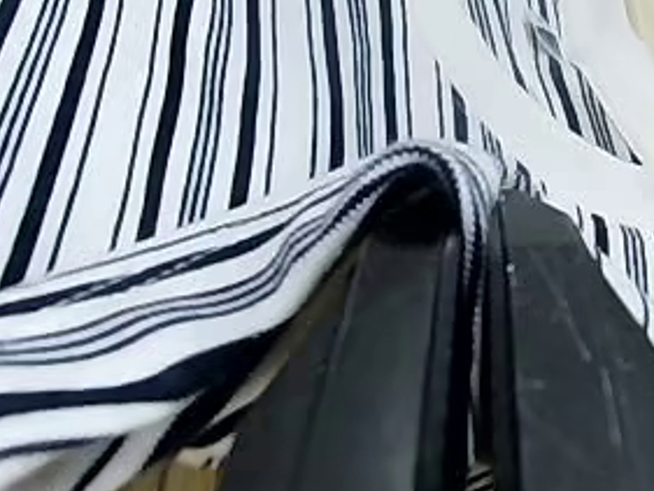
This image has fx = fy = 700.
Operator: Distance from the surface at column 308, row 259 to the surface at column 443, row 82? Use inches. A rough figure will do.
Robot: 4 in
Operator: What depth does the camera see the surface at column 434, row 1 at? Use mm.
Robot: 192 mm
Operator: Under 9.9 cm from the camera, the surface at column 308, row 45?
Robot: no
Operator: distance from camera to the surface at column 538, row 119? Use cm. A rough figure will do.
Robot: 18 cm
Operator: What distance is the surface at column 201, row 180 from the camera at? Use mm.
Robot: 154 mm
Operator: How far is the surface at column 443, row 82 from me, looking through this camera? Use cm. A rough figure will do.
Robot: 18 cm
